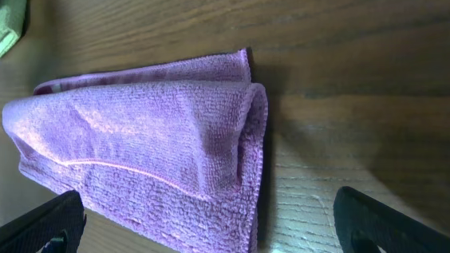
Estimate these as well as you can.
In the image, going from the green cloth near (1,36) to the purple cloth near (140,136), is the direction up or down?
Down.
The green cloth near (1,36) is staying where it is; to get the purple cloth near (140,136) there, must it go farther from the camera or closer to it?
Farther.
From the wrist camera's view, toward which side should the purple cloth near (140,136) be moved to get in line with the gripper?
Right.
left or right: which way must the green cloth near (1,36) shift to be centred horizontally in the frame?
Right.
